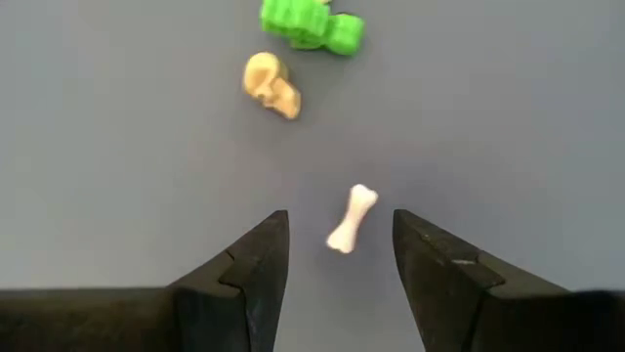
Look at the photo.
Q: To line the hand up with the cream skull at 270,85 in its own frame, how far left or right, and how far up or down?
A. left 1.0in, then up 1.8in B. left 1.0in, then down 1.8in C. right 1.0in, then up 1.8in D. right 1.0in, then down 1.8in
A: A.
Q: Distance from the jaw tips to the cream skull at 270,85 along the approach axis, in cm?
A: 1.6cm.
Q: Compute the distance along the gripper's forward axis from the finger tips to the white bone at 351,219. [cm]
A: 0.7cm.
